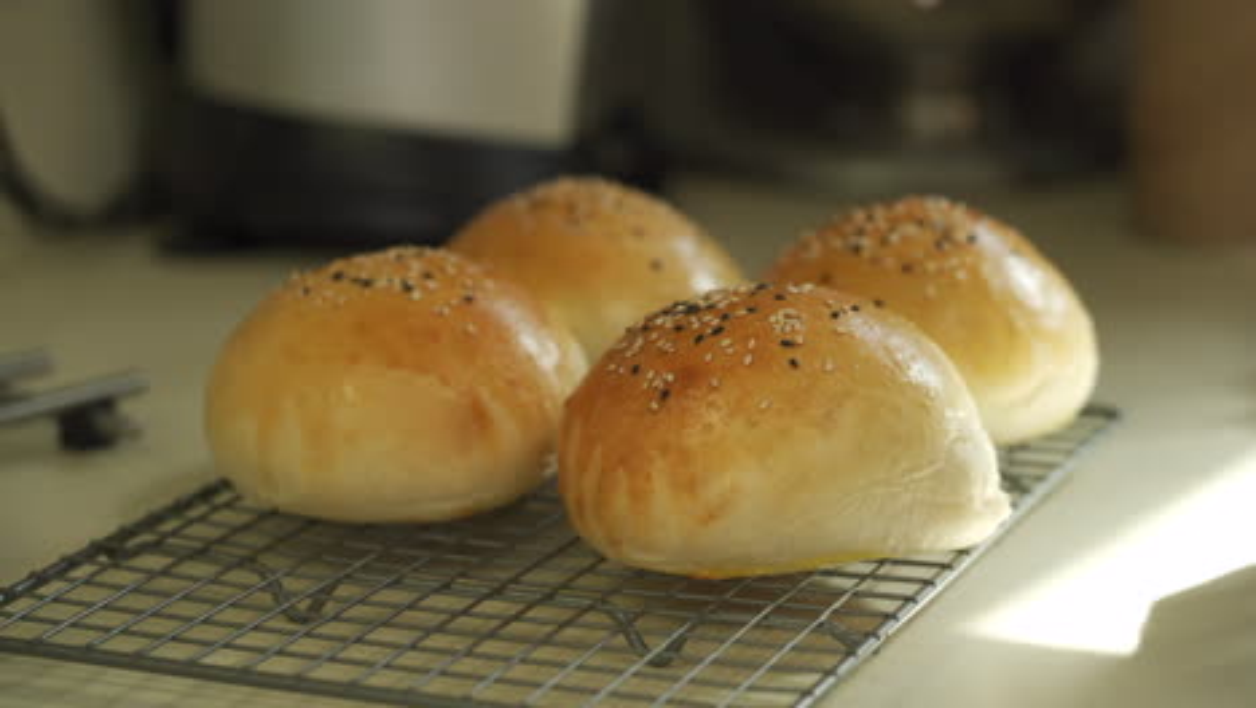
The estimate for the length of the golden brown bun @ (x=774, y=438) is 98 millimeters.
